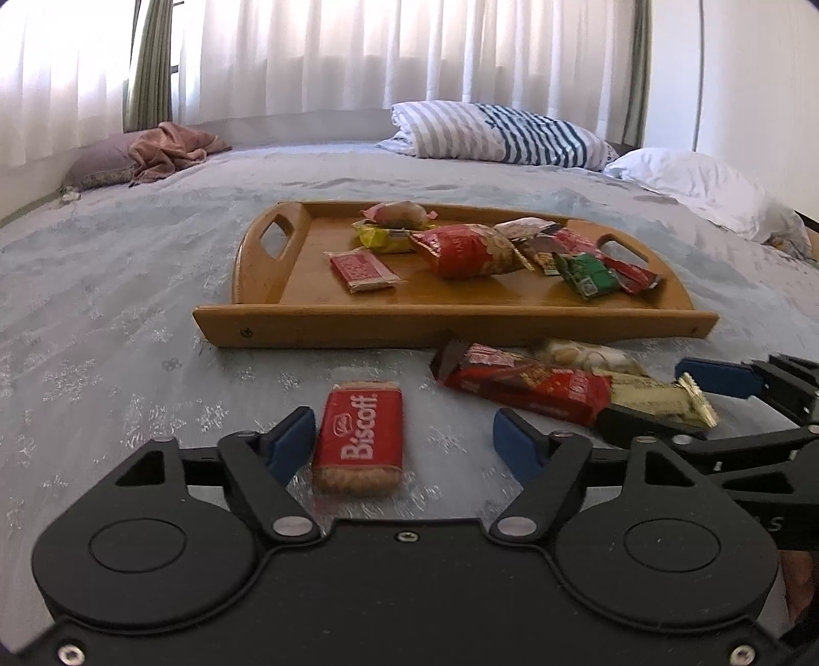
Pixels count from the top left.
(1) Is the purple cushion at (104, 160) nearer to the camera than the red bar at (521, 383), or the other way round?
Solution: The red bar is closer.
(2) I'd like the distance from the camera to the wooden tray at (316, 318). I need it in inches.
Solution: I'd estimate 8 inches.
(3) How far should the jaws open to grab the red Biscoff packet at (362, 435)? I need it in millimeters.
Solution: I'd put it at 35 millimeters.
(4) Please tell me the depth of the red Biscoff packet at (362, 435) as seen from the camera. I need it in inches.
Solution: About 6 inches.
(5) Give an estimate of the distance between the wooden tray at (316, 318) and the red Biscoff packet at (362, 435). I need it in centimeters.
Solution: Best guess: 8 centimeters.
